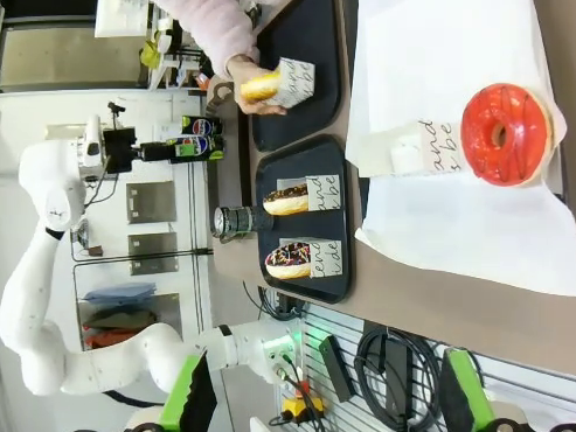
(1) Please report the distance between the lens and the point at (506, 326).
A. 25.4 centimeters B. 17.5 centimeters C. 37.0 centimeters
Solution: C
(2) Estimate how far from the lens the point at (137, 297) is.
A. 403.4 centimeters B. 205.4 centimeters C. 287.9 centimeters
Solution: A
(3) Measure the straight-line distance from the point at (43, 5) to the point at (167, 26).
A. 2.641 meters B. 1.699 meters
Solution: B
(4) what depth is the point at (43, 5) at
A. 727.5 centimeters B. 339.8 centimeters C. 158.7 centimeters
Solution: B
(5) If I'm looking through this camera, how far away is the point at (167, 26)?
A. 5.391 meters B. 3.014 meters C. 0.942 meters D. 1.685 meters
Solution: B
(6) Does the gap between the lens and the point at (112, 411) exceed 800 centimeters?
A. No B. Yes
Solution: A
